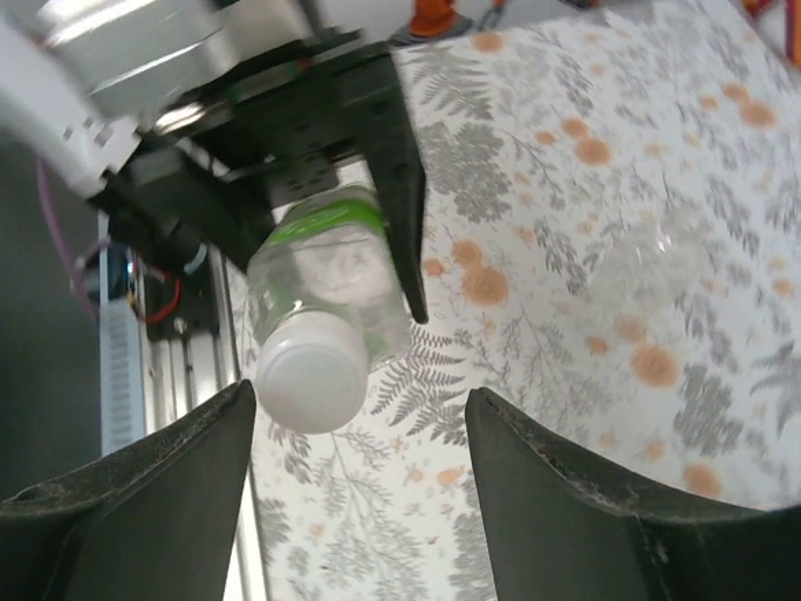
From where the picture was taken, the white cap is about 14.9 cm away.
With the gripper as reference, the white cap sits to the left.
